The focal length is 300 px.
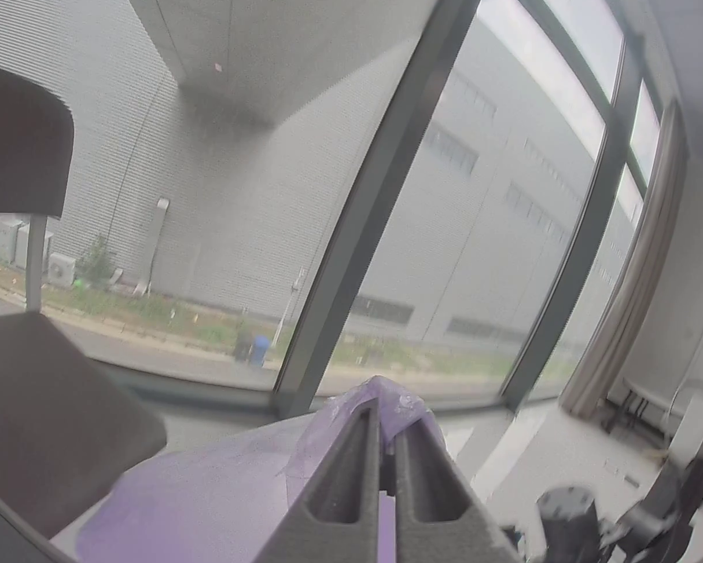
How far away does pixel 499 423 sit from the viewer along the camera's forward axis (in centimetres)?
150.7

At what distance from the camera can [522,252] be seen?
1.328 m

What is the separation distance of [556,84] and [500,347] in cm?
142.2

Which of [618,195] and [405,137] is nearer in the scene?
[405,137]

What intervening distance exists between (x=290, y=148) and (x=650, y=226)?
255.5cm

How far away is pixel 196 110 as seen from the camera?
2.236 ft

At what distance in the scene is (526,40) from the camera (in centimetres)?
92.6

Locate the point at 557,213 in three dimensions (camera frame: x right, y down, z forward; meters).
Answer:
(1.101, -0.347, 1.351)

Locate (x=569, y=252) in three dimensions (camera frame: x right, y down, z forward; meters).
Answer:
(1.283, -0.145, 1.493)

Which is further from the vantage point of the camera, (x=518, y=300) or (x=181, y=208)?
(x=518, y=300)

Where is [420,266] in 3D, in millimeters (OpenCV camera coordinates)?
(262, -54, 1121)

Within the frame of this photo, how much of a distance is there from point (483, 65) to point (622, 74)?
57.50 inches

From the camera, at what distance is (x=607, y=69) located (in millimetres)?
1186

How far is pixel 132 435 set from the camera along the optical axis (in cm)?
31.5

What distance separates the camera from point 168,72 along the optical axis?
618 mm

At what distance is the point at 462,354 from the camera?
141.2 cm

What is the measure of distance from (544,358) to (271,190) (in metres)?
1.681

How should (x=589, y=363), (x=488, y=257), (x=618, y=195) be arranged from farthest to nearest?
(x=589, y=363)
(x=618, y=195)
(x=488, y=257)

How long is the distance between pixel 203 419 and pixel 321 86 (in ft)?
3.617

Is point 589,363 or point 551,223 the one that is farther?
point 589,363

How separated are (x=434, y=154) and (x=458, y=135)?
0.131m

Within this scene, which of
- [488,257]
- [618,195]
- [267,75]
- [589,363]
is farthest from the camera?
[589,363]

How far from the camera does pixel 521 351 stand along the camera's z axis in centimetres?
163.8
